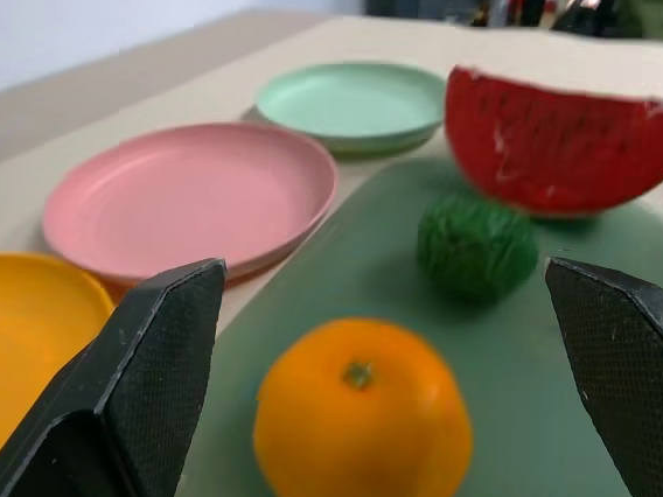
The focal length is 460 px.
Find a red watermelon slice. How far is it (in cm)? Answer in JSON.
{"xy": [551, 153], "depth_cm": 28.9}
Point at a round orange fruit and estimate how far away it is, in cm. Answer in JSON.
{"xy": [364, 431], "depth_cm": 13.2}
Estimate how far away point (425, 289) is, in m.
0.254
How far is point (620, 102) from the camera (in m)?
0.266
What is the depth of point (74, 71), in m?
0.606
